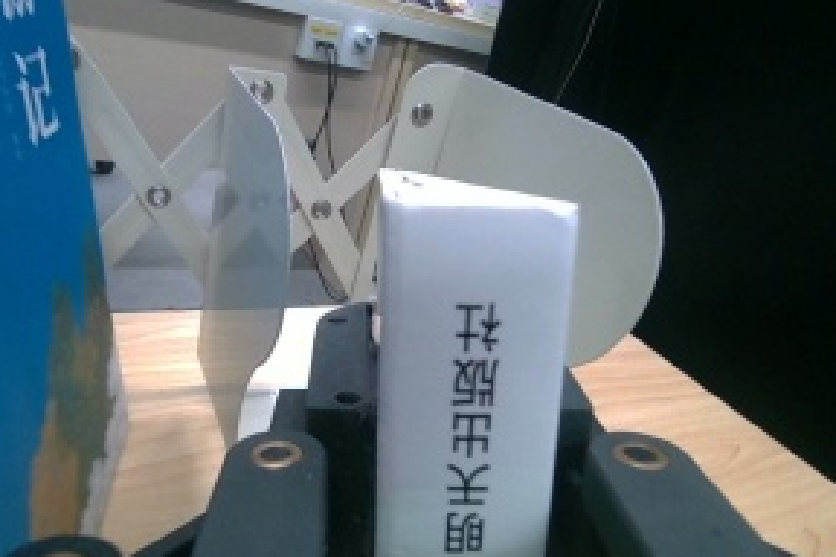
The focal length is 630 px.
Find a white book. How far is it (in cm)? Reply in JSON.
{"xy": [477, 242], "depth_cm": 6.2}
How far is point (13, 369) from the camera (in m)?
0.152
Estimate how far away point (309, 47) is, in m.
1.361
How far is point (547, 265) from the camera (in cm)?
6.3
